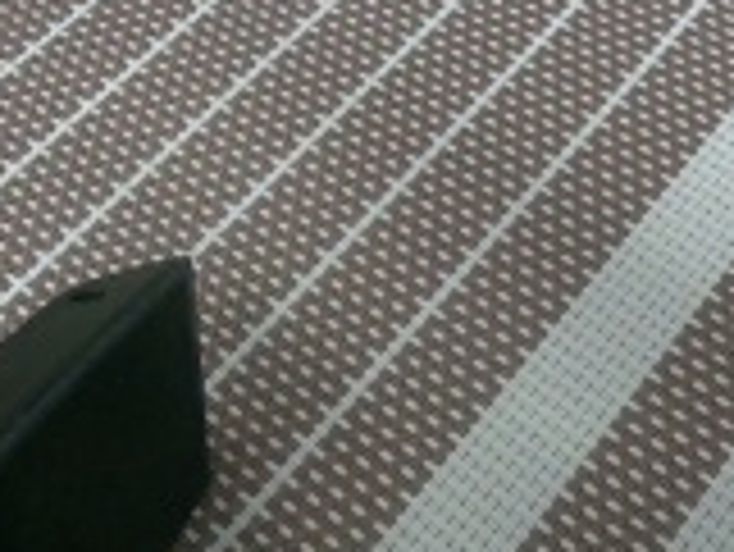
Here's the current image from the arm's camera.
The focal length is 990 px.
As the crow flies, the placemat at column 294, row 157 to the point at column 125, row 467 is 2.1 inches.
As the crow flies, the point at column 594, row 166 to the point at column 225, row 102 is 1.8 inches.
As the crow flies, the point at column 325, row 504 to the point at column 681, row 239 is 1.9 inches.
